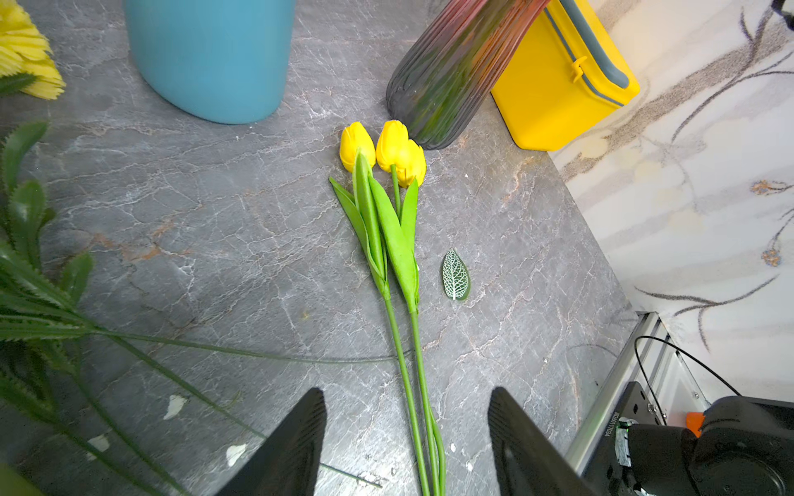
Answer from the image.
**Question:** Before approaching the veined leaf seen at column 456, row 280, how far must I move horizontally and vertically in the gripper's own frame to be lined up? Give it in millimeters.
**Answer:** right: 55, then down: 72

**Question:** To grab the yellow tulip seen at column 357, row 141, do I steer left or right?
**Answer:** left

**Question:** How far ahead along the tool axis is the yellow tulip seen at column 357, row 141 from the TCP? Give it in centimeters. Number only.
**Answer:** 19.7

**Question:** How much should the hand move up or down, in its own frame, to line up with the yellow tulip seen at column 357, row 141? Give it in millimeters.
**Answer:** up: 53

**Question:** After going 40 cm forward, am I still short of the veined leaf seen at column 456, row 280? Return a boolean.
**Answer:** False

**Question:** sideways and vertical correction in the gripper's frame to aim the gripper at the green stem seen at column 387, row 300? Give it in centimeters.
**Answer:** left: 1.3, then down: 5.5

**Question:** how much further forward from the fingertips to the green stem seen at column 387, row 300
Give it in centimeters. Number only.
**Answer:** 12.5

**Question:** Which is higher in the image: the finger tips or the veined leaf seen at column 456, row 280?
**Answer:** The veined leaf seen at column 456, row 280

